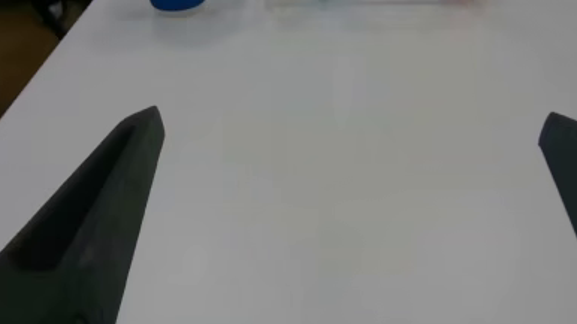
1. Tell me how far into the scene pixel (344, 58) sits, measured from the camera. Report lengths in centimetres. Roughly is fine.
44
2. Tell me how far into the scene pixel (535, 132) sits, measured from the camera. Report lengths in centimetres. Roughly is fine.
35
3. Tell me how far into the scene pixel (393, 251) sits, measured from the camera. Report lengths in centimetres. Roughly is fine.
28
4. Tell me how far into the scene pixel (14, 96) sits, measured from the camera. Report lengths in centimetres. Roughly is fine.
164
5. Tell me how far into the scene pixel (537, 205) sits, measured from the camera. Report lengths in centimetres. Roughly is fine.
30
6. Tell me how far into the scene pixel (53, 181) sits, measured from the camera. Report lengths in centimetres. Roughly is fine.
33
